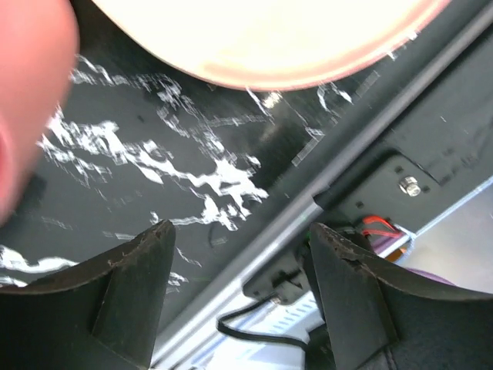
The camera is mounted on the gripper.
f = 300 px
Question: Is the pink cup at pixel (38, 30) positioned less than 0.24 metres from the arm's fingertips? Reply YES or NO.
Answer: YES

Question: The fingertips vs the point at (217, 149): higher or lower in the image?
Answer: lower

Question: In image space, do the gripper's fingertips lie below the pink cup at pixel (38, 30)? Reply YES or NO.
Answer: YES

